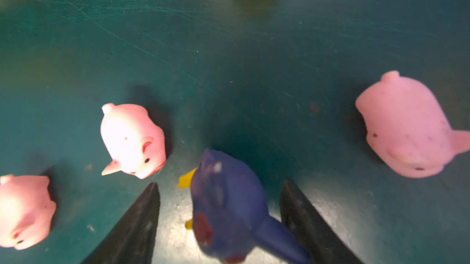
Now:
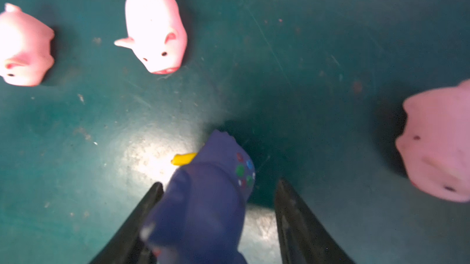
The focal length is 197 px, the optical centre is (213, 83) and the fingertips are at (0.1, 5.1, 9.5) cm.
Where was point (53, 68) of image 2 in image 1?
[58, 211]
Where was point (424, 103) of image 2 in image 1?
[366, 104]
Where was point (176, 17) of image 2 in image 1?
[146, 123]
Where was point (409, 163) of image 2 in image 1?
[381, 158]
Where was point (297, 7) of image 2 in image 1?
[239, 65]
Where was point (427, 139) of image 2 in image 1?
[381, 134]
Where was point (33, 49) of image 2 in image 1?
[34, 206]
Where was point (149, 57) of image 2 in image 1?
[135, 169]
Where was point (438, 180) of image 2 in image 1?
[407, 165]
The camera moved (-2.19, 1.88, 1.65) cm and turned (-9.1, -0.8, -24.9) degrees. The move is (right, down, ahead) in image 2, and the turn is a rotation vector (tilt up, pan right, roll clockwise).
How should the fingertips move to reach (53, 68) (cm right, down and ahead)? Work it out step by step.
Match in image 1: (58, 211)
Lens distortion: small, but non-square pixels can throw off triangulation
Depth ≈ 14.2 cm
Right of the camera = (x − centre x) × depth ÷ focal length = (53 − 213) × 14.2 ÷ 197 = -11.5 cm
Down from the camera = (y − centre y) × depth ÷ focal length = (68 − 83) × 14.2 ÷ 197 = -1.1 cm
From the fingertips = (right, down, depth) − fingertips = (-11.5, -1.1, 14.2) − (0.1, 5.1, 9.5) = (-11.6, -6.2, 4.7) cm
If I closed now, would that point be between the fingertips? no
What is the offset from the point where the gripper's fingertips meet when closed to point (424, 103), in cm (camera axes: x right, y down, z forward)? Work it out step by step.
Match in image 1: (366, 104)
Lens distortion: small
With the camera's turn undone = (366, 104) rotated by (9.1, 0.8, 24.9) degrees = (350, 135)
Shift in x = 350 − 424 = -74 px
Pixels from centre = 350 − 213 = 137 px
Depth = (focal length × move right − pixels from centre × move ahead) ÷ shift = (197 × (-2.19) − 137 × 1.65) ÷ (-74) = (-431.43 − 226.05) ÷ (-74) = -657.48 ÷ (-74) = 8.9 cm
Right of the camera = (x − centre x) × depth ÷ focal length = (424 − 213) × 8.9 ÷ 197 = 9.5 cm
Down from the camera = (y − centre y) × depth ÷ focal length = (103 − 83) × 8.9 ÷ 197 = 0.9 cm
From the fingertips = (right, down, depth) − fingertips = (9.5, 0.9, 8.9) − (0.1, 5.1, 9.5) = (9.4, -4.2, -0.6) cm
If I closed now, would that point be between the fingertips? no
